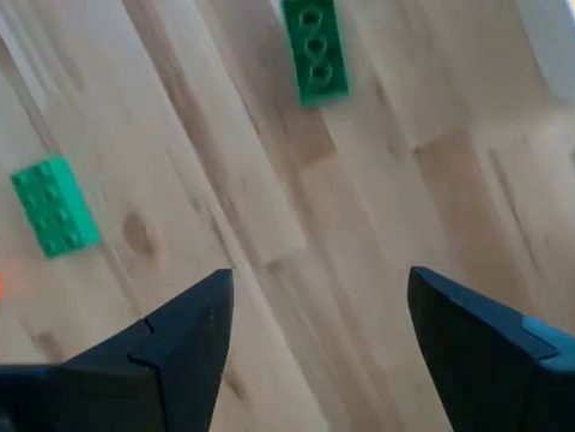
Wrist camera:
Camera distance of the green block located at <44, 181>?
Estimated at 0.258 meters.

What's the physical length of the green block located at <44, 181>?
Probably 0.063 meters.

